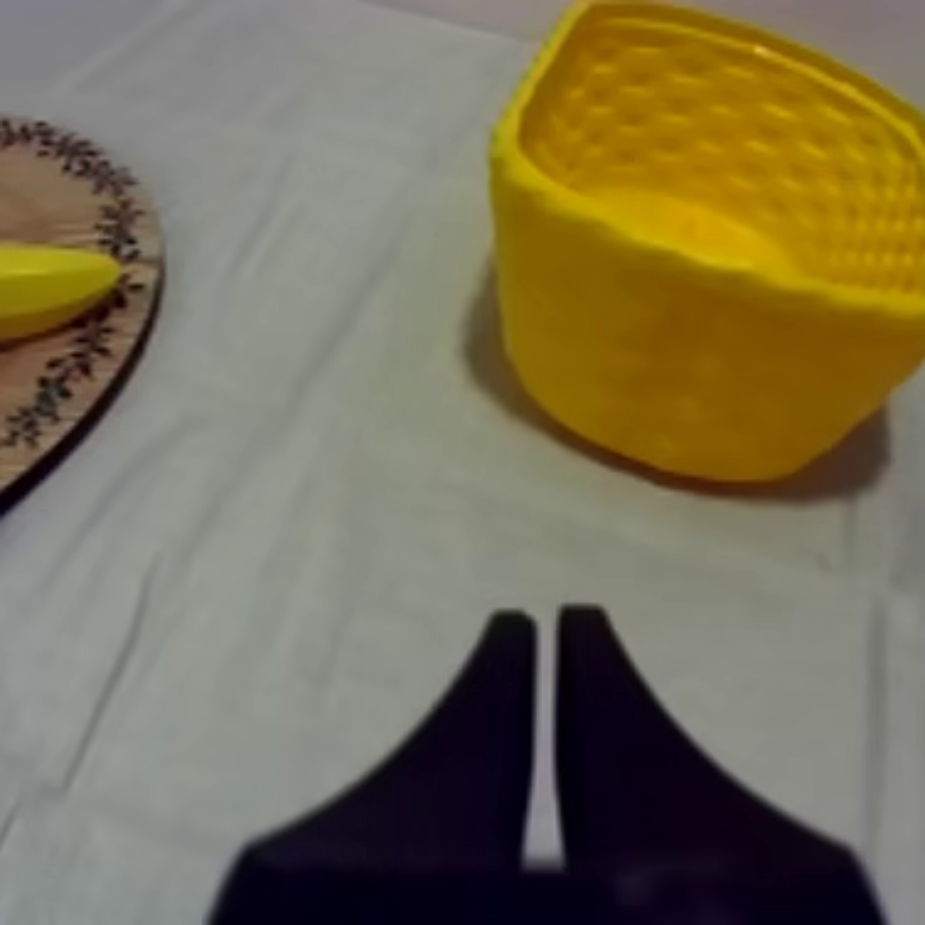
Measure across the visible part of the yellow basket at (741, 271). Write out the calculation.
Actual span: about 15.6 cm
Edge pixels: (496, 143), (923, 356)
Span in pixels = sqrt((923 - 496)^2 + (356 - 143)^2) = 477 px
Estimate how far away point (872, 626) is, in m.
0.337
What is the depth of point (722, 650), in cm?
31.5
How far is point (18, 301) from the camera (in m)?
0.307
